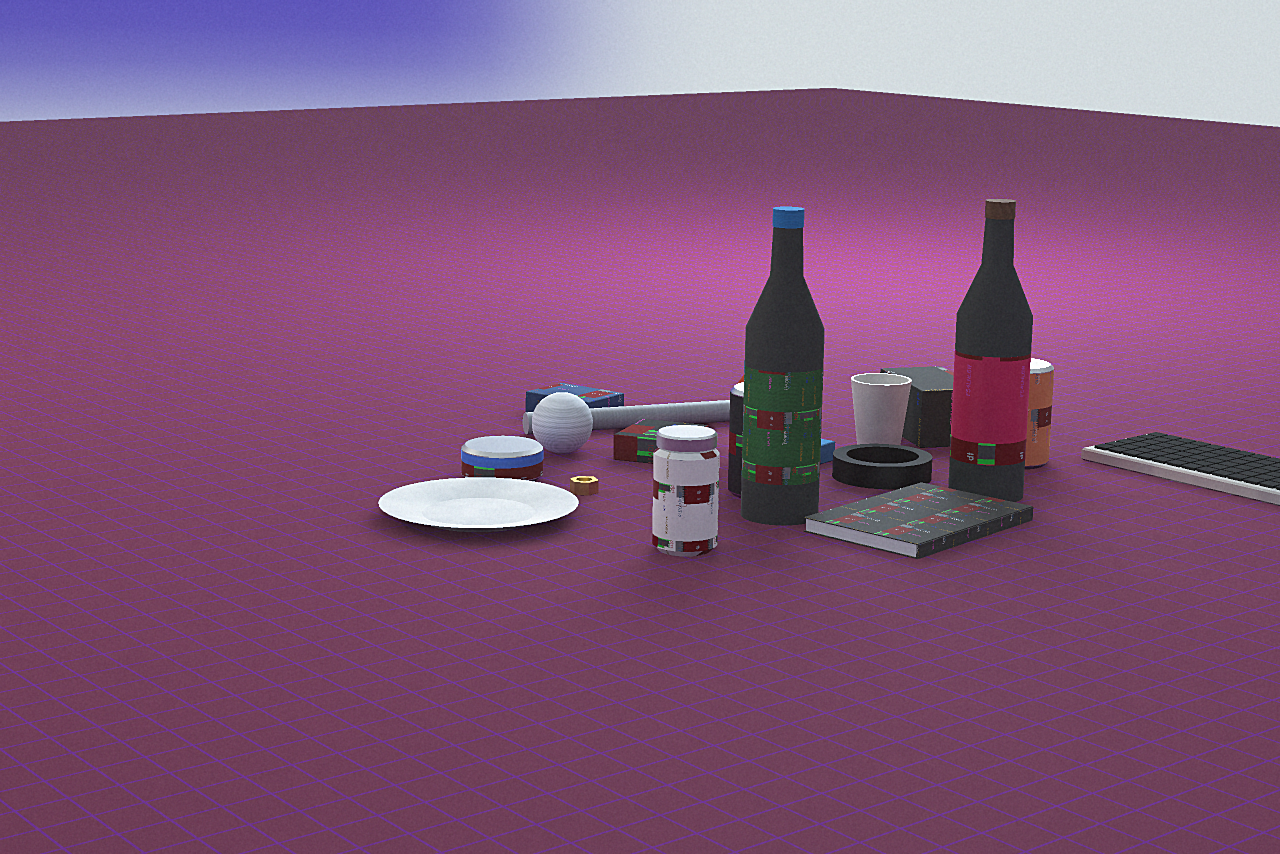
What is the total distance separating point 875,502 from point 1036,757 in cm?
63.8

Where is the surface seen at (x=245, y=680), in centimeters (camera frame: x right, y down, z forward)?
(-29.6, 19.0, 161.5)

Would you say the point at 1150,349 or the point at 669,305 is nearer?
the point at 1150,349

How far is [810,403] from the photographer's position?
2.052 m

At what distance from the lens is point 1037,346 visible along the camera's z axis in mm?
3022

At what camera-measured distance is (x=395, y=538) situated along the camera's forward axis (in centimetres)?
200.3

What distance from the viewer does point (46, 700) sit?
5.137ft

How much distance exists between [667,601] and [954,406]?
0.483m

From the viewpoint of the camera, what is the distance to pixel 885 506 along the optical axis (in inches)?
82.25

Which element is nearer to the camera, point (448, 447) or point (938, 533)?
point (938, 533)

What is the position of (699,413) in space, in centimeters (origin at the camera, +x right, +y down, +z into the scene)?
(6.9, -1.6, 248.6)

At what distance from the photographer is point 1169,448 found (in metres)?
2.343

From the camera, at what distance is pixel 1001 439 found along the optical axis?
2147mm

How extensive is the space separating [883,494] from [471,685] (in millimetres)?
652

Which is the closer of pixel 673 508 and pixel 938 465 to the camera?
pixel 673 508

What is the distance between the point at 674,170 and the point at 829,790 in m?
3.964

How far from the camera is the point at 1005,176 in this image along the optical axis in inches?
207.50
